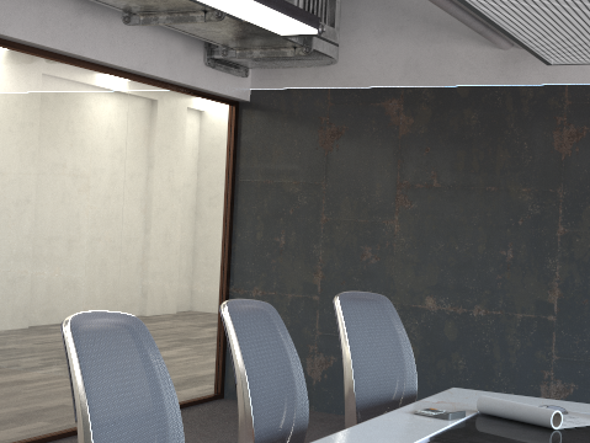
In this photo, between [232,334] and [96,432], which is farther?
[232,334]

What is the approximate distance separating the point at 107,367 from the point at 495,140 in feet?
18.1

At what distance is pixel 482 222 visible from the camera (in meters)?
8.11

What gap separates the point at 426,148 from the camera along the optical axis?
27.2 feet

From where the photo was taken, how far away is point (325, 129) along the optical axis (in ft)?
28.3

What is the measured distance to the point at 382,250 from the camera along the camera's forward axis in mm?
8409

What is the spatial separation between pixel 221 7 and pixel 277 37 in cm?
209

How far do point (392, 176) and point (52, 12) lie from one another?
10.1 ft

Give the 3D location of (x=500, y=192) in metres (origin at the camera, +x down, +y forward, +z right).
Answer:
(-0.21, 8.06, 1.48)

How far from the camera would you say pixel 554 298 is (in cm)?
788

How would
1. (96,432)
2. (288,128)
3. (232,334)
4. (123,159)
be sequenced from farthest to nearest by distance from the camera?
(288,128) → (123,159) → (232,334) → (96,432)

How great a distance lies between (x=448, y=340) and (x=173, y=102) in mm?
2688

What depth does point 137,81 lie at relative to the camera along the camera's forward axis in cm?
757

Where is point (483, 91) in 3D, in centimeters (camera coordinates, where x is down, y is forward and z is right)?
(-95, 813, 137)

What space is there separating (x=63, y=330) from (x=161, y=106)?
5.04m

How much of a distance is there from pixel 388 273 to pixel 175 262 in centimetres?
162

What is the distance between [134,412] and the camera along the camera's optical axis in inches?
122

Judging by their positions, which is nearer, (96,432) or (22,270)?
(96,432)

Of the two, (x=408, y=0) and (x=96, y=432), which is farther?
(x=408, y=0)

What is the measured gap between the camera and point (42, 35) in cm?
637

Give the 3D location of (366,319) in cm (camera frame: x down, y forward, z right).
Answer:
(43, 486, 31)

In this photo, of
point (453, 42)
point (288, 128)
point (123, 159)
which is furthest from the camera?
point (288, 128)

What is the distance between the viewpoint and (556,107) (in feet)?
26.0
